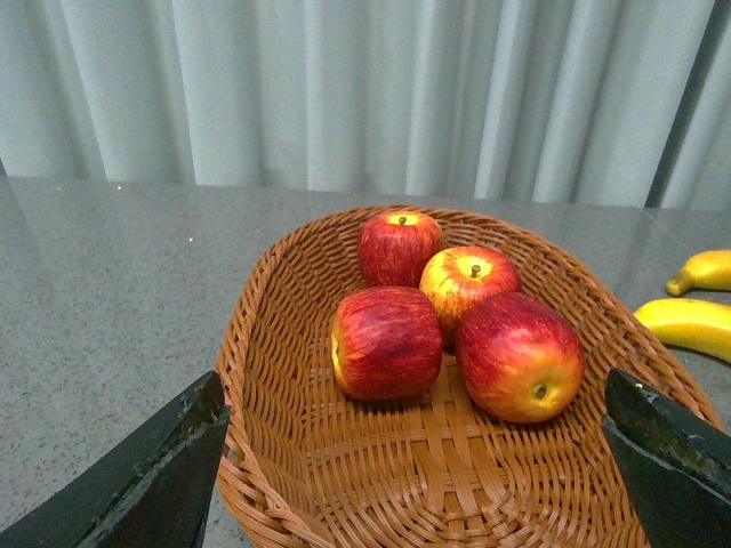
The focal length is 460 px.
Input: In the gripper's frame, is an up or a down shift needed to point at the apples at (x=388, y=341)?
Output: down
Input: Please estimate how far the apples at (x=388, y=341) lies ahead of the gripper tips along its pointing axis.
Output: approximately 122 mm
